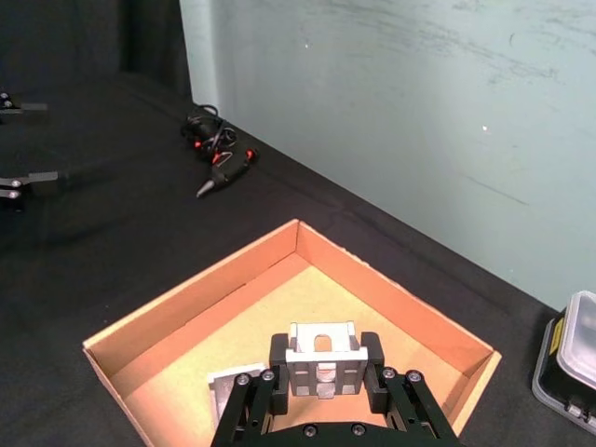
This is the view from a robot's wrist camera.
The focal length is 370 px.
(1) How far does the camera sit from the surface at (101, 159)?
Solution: ~18.5 in
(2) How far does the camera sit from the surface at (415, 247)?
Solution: ~15.6 in
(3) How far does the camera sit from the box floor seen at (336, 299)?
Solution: ~12.9 in
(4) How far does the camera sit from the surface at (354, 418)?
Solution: ~9.8 in
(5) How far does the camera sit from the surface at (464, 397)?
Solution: ~9.8 in
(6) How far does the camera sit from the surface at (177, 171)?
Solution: ~18.3 in
